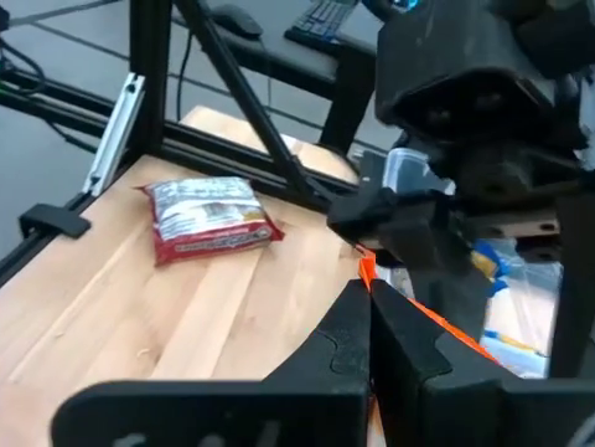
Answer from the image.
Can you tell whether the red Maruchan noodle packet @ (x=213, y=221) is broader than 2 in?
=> yes
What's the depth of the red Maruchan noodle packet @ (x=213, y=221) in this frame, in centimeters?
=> 43.9 cm
